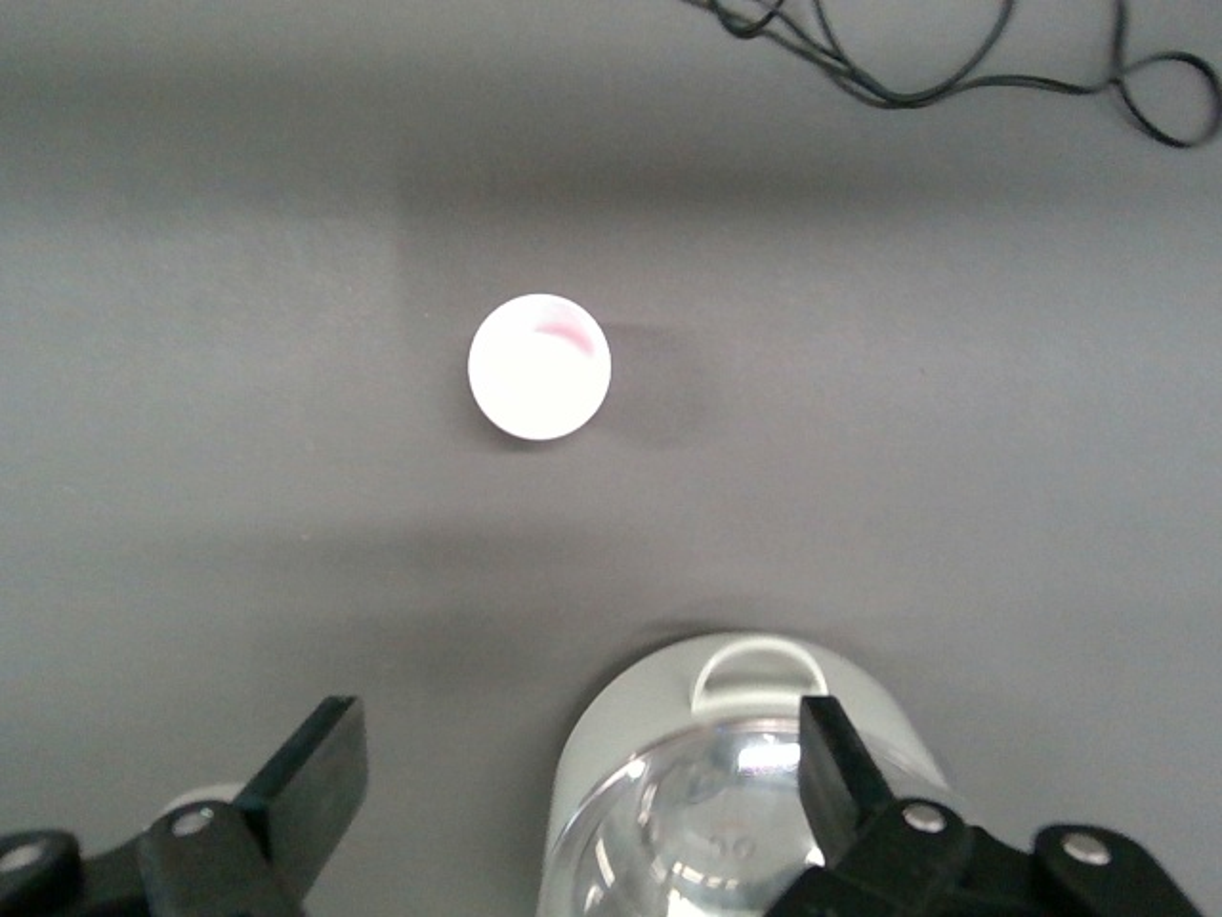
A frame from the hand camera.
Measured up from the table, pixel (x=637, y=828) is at 1.6 inches.
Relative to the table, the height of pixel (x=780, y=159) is 0.0 inches.
